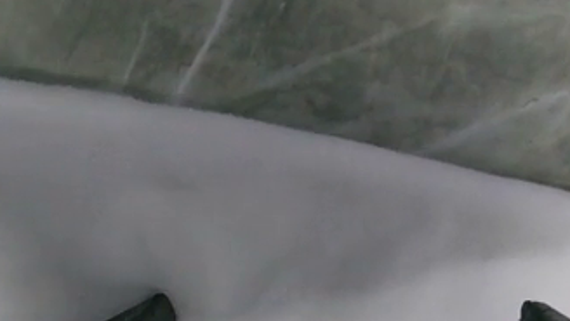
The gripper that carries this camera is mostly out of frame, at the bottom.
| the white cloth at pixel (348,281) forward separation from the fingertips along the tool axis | 1.2 centimetres. |
